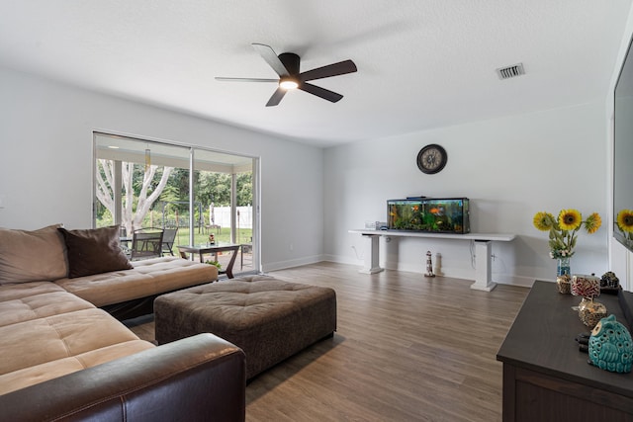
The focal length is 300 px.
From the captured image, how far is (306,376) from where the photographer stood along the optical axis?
6.72ft

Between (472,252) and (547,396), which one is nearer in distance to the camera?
(547,396)

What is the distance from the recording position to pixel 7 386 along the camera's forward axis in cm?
105

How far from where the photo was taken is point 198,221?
15.6ft

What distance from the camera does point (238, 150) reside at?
517 centimetres

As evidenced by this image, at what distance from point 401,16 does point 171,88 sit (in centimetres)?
258

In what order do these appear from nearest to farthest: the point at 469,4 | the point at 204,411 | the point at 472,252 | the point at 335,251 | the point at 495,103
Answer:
the point at 204,411, the point at 469,4, the point at 495,103, the point at 472,252, the point at 335,251

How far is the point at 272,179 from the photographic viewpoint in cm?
571

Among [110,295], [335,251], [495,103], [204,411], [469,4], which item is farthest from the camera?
[335,251]

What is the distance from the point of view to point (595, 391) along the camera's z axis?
0.88m

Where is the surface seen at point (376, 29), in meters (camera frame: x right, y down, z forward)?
(0.46, -1.40, 2.35)

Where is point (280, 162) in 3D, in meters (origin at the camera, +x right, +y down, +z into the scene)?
(-0.70, -0.93, 5.86)

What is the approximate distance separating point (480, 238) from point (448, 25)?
2.92 meters

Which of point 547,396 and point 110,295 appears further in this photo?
point 110,295

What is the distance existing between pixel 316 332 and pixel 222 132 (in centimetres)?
367

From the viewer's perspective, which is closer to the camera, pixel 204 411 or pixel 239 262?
pixel 204 411

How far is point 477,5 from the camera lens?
206 cm

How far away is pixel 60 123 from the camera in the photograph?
11.0 feet

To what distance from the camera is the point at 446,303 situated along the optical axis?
3.57 m

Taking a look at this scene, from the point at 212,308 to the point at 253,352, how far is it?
0.43m

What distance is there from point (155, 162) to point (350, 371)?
152 inches

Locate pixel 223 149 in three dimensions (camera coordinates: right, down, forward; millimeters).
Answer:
(-1526, -1001, 4961)

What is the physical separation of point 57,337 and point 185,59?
2405 mm
